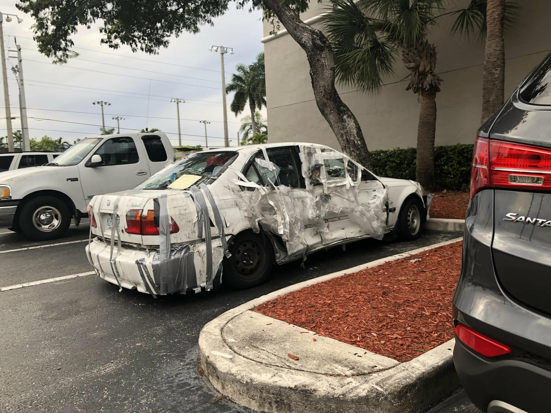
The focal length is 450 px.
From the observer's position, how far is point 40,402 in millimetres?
2871

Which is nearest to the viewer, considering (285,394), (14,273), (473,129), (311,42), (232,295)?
(285,394)

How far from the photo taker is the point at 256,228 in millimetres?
4879

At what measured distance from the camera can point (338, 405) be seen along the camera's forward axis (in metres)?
2.43

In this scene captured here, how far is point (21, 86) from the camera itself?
28.1 m

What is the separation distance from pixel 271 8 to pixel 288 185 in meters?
7.12

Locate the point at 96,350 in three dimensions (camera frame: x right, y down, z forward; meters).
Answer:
(-1.44, 1.16, 3.61)

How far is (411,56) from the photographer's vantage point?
10.9m

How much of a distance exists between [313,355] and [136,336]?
1.72m

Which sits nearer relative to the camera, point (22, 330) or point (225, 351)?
point (225, 351)

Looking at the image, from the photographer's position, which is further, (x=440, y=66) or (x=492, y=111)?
(x=440, y=66)

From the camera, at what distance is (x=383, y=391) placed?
2426 millimetres

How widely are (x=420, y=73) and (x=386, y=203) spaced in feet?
19.0

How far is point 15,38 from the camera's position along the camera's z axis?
96.6 ft

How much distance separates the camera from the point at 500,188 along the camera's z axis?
1754 mm

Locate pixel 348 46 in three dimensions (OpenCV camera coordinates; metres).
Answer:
(1.88, -4.12, 11.57)

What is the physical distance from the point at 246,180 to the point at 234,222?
539 mm

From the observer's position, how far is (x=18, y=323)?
4.28 meters

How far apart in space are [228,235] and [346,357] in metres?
2.12

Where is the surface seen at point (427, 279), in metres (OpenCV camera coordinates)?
(1.47, 0.71, 4.36)

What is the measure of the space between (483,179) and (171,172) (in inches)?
167

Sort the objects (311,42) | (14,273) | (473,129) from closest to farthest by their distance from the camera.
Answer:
(14,273) < (311,42) < (473,129)
